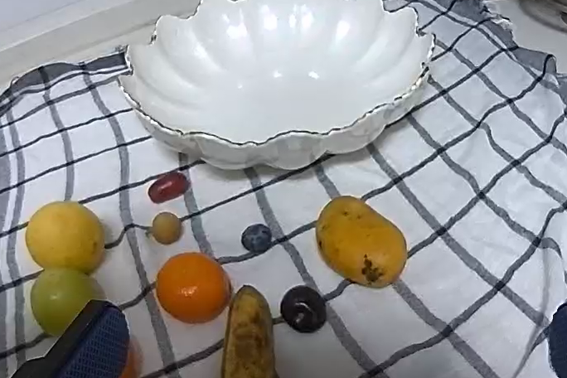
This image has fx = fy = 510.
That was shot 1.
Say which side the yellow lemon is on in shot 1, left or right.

left

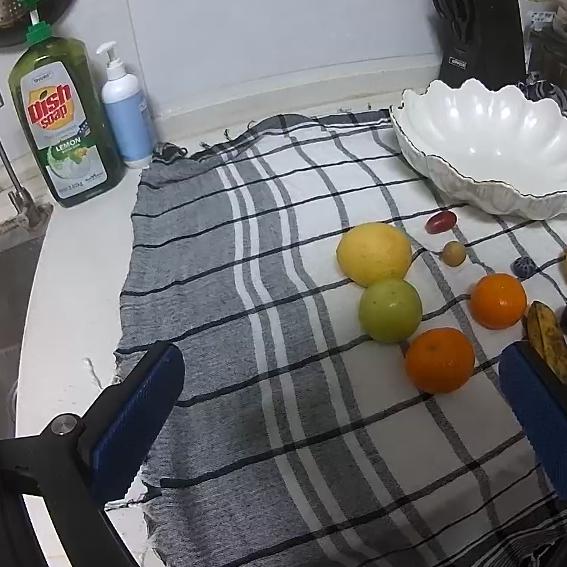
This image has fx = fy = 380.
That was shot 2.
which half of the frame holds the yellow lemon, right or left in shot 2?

right

